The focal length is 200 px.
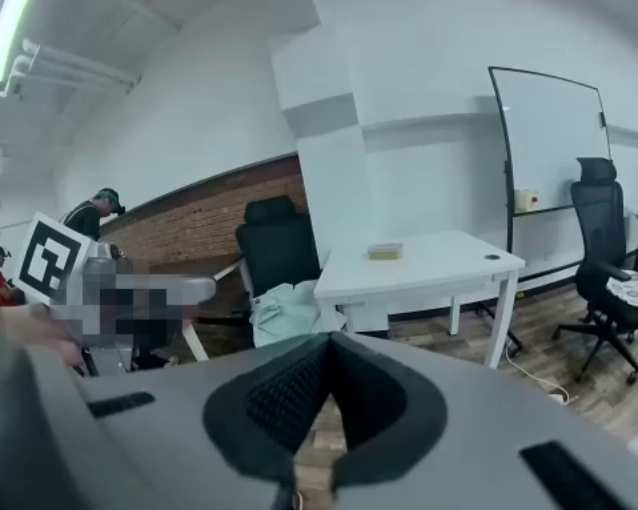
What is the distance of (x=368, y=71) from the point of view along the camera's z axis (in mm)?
906

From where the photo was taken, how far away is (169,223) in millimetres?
1740

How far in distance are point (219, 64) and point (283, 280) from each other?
170.6 cm

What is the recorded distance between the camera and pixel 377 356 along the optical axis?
0.261 ft

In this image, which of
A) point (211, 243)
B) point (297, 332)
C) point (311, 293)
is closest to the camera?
point (297, 332)

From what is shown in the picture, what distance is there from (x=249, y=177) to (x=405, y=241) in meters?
1.202

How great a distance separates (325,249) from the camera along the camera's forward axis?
128.4 cm

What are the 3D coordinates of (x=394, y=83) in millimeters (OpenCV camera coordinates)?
(441, -1015, 898)

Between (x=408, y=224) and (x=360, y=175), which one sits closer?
(x=360, y=175)

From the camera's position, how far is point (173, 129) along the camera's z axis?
1297mm

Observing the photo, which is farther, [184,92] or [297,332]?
[184,92]

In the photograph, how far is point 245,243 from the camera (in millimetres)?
1292

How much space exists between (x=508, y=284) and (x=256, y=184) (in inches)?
63.30

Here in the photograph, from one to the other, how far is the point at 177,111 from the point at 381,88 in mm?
1596

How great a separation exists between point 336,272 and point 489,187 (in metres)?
1.240

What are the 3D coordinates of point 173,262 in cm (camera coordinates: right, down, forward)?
(-148.2, 10.4, 183.5)

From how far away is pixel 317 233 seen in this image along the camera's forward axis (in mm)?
1262

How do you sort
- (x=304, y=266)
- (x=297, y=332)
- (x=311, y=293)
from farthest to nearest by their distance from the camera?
(x=304, y=266), (x=311, y=293), (x=297, y=332)

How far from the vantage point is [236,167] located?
4.251 ft

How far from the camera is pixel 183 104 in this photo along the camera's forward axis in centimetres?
121.5

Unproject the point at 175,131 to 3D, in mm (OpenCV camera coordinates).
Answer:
(-1213, -993, 1298)

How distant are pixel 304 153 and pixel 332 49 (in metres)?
0.622

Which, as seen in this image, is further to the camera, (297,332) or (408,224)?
(408,224)
